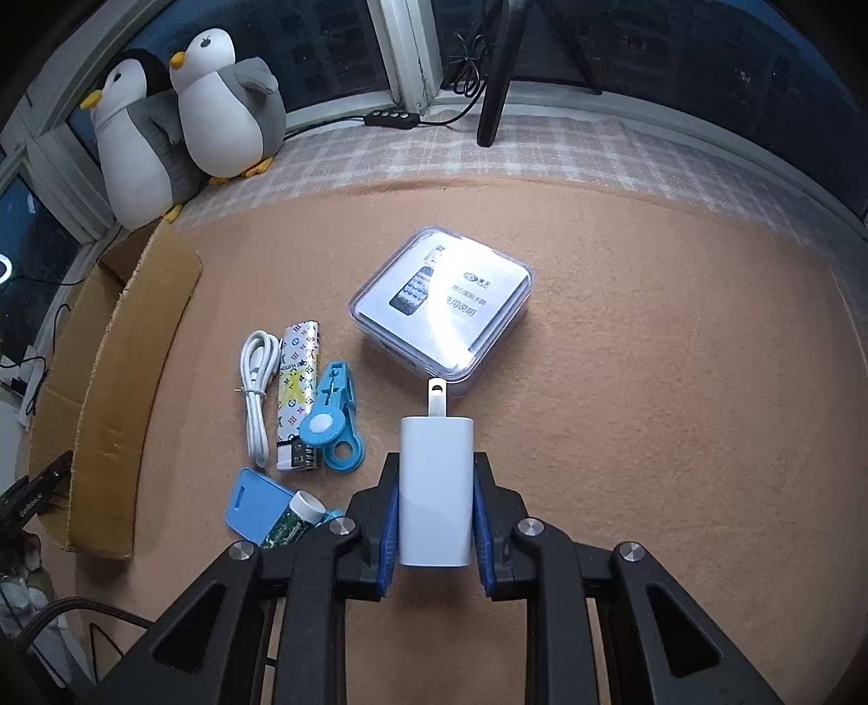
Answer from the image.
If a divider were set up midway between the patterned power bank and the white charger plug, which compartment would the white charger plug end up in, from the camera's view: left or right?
Right
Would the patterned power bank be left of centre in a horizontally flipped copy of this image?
No
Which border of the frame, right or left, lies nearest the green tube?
Left
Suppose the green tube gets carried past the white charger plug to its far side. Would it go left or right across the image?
Right
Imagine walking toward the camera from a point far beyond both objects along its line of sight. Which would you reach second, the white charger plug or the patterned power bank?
The white charger plug
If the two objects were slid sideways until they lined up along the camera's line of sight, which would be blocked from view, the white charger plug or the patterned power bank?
The patterned power bank
